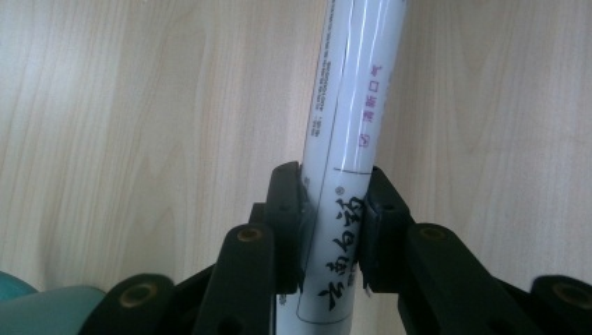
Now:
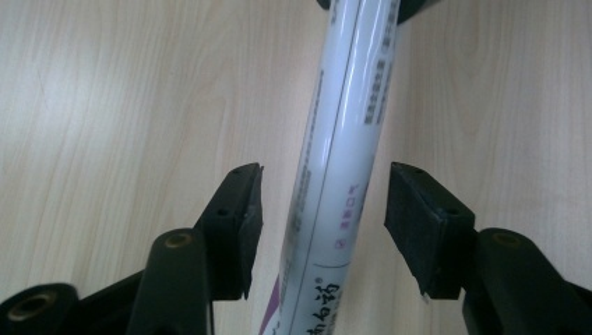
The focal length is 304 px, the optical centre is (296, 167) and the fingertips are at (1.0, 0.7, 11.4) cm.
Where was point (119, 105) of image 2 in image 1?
[84, 42]
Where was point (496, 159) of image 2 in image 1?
[501, 96]
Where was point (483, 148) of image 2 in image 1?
[488, 84]
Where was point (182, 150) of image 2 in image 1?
[158, 89]
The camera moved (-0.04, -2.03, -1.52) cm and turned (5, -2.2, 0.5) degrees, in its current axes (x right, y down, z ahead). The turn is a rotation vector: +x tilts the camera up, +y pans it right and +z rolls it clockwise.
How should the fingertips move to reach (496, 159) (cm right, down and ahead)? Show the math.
In image 1: (501, 96)
Lens distortion: small
Without the rotation = (501, 96) rotated by (-5, 2.2, -0.5) degrees = (514, 120)
Shift in y = 120 - 159 = -39 px
Pixels from centre = 120 - 167 = -47 px
Depth = (focal length * move down - pixels from centre * move ahead) / shift = (304 * (-2.03) - (-47) * (-1.52)) / (-39) = (-617.12 - 71.44) / (-39) = -688.56 / (-39) = 17.7 cm
Right of the camera = (x - centre x) * depth / focal length = (496 - 296) * 17.7 / 304 = 11.6 cm
Down from the camera = (y - centre y) * depth / focal length = (159 - 167) * 17.7 / 304 = -0.5 cm
Offset = (right, down, depth) - fingertips = (11.6, -0.5, 17.7) - (1.0, 0.7, 11.4) = (10.6, -1.2, 6.3) cm
Would closing now pinch that exact spot? no
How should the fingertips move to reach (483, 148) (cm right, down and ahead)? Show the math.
In image 1: (488, 84)
Lens distortion: small
Without the rotation = (488, 84) rotated by (-5, 2.2, -0.5) degrees = (500, 108)
Shift in y = 108 - 148 = -40 px
Pixels from centre = 108 - 167 = -59 px
Depth = (focal length * move down - pixels from centre * move ahead) / shift = (304 * (-2.03) - (-59) * (-1.52)) / (-40) = (-617.12 - 89.68) / (-40) = -706.8 / (-40) = 17.7 cm
Right of the camera = (x - centre x) * depth / focal length = (483 - 296) * 17.7 / 304 = 10.9 cm
Down from the camera = (y - centre y) * depth / focal length = (148 - 167) * 17.7 / 304 = -1.1 cm
Offset = (right, down, depth) - fingertips = (10.9, -1.1, 17.7) - (1.0, 0.7, 11.4) = (9.9, -1.8, 6.3) cm
Would closing now pinch that exact spot? no
